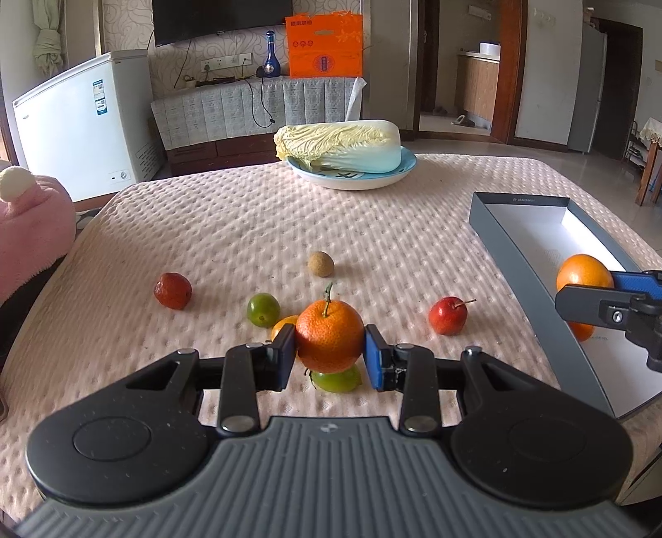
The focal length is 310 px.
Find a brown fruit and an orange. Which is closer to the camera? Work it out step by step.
Brown fruit: pixel (321, 264), depth: about 27.9 cm
Orange: pixel (584, 275), depth: about 11.9 cm
Depths: 11.9 < 27.9
Closer: orange
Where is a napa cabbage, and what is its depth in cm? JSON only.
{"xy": [339, 145], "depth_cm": 42.5}
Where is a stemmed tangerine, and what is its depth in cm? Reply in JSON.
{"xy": [329, 335], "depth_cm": 14.0}
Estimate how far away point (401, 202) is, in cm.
40.2
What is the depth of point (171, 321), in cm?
24.4
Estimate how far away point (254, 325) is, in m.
0.242
